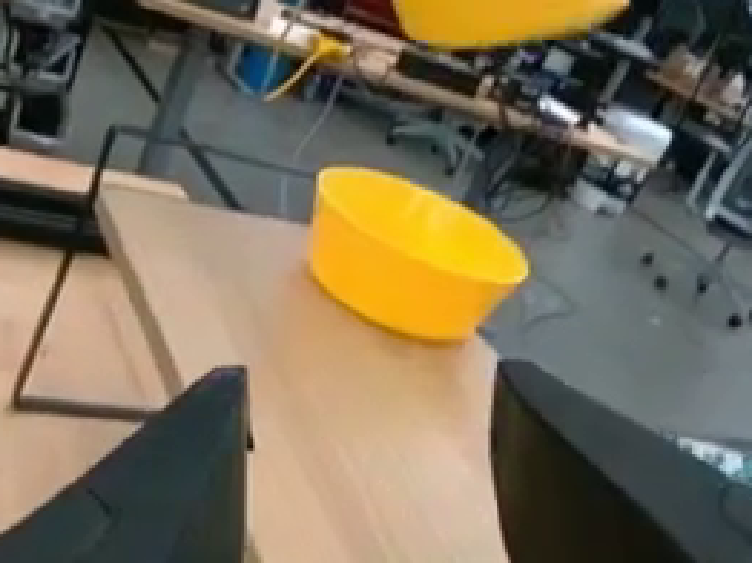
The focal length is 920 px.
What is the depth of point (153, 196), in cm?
49.8
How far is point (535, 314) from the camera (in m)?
3.455
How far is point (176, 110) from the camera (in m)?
2.837
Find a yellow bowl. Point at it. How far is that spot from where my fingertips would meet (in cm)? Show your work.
Where the fingertips would meet: pixel (361, 397), depth ~ 10.9 cm
Yellow bowl: pixel (417, 262), depth ~ 43.0 cm
Ahead = object depth - fingertip depth = 43.0 - 10.9 = 32.1 cm
Right of the fingertips ~ 5.7 cm
Down from the fingertips ~ -0.8 cm
Total distance = sqrt(ahead**2 + right**2 + down**2) = sqrt(32.1**2 + 5.7**2 + (-0.8)**2) = 32.6 cm
